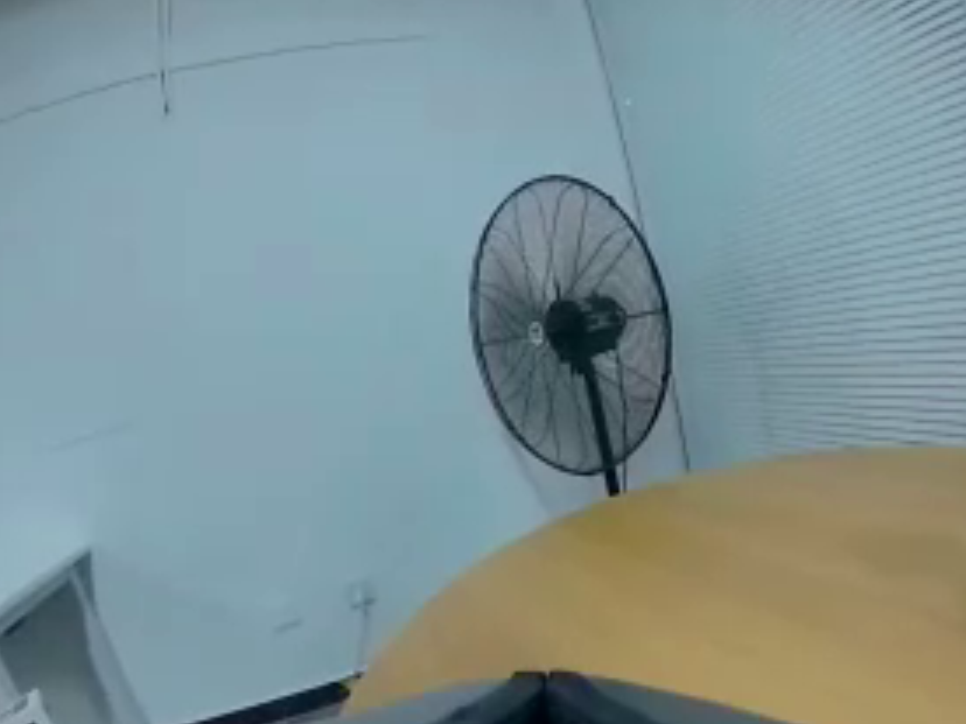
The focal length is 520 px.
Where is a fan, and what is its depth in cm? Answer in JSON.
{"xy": [572, 302], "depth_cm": 136.5}
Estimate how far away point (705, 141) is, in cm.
124.9
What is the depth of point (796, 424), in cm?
120.7
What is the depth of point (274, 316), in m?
1.51
